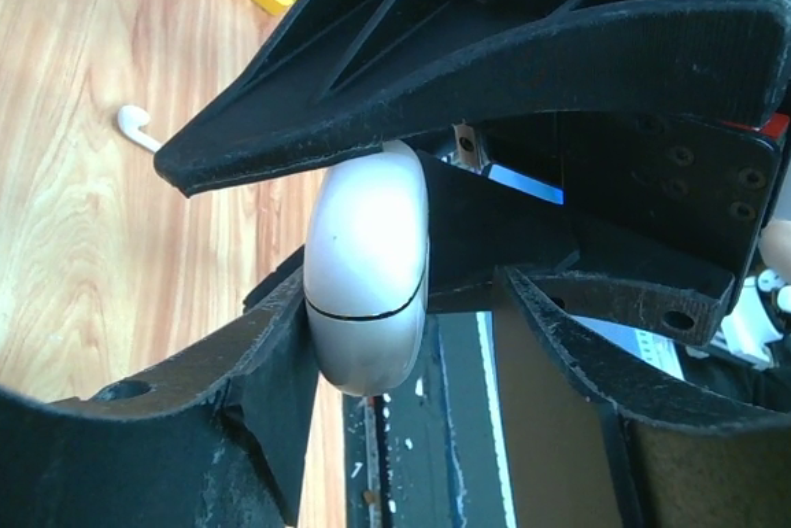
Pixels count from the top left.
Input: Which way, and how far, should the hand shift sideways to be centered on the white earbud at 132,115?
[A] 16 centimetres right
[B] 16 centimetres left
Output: [B] 16 centimetres left
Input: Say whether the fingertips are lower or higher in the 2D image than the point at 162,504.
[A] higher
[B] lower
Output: [A] higher
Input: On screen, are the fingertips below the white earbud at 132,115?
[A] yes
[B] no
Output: [A] yes
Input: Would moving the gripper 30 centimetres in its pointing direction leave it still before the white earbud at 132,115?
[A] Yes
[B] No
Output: [B] No
